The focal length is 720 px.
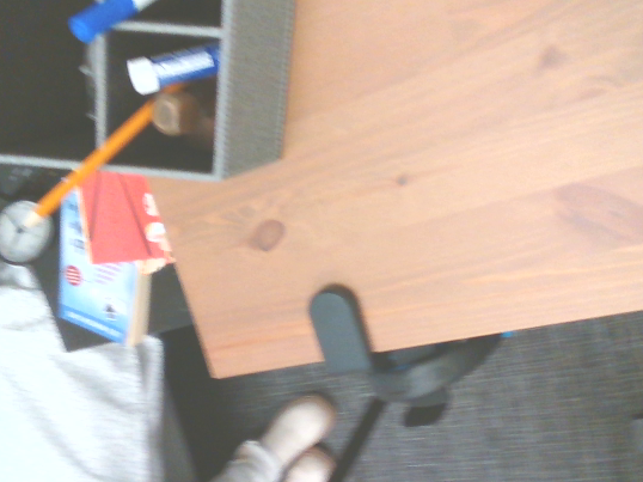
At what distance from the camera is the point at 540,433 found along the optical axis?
1122 mm

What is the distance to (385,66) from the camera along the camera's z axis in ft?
1.44

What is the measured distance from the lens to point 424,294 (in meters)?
0.48

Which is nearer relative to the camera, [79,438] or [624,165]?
[624,165]

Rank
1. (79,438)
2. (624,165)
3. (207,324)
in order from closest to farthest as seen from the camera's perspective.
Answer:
1. (624,165)
2. (207,324)
3. (79,438)

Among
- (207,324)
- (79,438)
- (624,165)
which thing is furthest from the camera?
(79,438)

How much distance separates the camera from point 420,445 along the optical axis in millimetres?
1220

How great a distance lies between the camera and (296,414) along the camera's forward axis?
1.25m

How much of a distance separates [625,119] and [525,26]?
7.3 cm

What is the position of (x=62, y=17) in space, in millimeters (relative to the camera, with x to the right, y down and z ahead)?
(-173, -150, 495)

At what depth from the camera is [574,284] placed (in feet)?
1.41

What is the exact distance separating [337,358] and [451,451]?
76.1 centimetres

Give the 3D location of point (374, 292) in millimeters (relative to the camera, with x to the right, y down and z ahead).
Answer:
(37, 35, 496)

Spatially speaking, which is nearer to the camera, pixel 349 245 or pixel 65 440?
pixel 349 245

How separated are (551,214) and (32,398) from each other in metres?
0.76

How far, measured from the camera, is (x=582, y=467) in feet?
3.63

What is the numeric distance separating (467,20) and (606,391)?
0.81 metres

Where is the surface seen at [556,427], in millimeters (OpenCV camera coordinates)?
(360, 286, 1109)

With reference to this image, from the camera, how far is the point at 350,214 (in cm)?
48.5

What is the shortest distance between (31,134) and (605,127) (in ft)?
1.17

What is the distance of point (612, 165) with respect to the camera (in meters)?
0.40

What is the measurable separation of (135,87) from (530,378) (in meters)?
0.84

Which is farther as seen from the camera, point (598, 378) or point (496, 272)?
point (598, 378)
